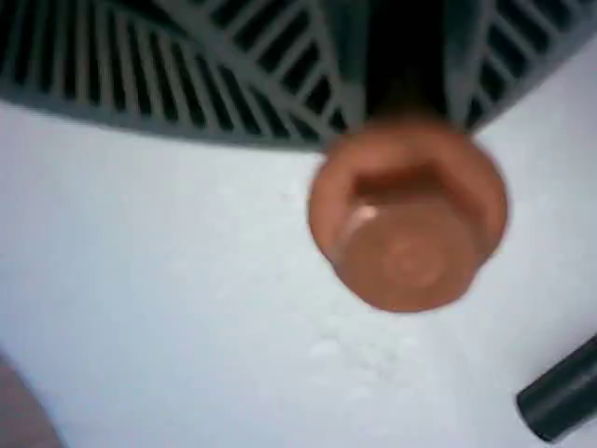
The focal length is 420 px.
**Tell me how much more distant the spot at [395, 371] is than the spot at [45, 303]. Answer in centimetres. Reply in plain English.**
I'd say 3.1 cm.

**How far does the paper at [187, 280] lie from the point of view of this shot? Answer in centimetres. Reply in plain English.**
The camera is 22.2 cm from the paper at [187, 280].

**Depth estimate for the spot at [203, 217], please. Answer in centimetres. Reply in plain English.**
Around 23.0 cm.

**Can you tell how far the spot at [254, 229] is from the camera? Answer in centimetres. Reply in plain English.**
Approximately 23.3 cm.

